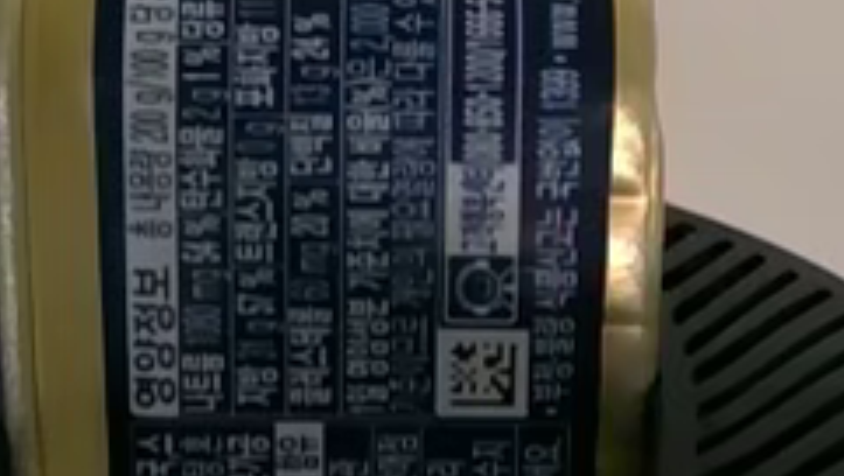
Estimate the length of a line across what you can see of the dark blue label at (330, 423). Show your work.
Real size ≈ 3.5 cm
Edge pixels: (113, 423), (593, 423)
Apparent size = 593 - 113 = 480 px
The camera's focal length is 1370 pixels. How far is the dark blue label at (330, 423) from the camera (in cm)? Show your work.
Depth = focal length * real size / apparent size = 1370 * 3.5 / 480 = 10.0 cm
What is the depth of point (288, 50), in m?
0.10
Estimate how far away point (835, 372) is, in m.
0.10
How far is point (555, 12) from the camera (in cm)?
9.9
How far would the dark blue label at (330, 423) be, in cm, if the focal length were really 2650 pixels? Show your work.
Depth = focal length * real size / apparent size = 2650 * 3.5 / 480 = 19.3 cm
